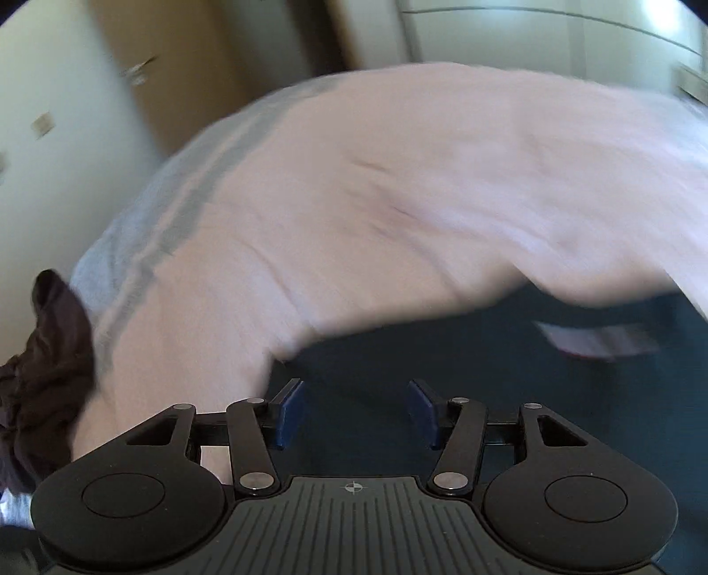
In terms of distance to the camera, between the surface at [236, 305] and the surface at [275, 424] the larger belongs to the surface at [236, 305].
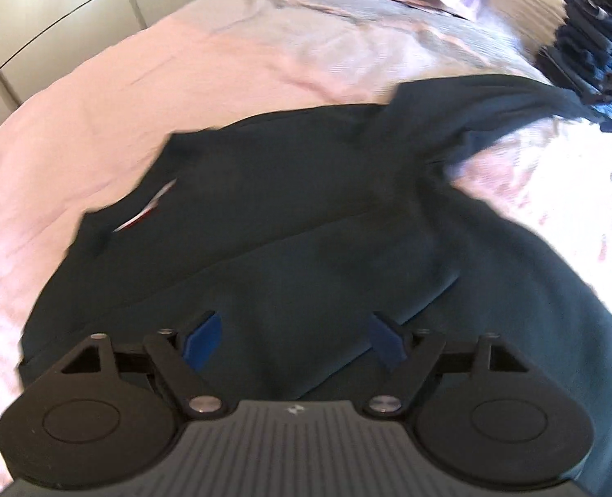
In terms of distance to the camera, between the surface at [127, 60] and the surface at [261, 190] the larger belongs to the surface at [127, 60].
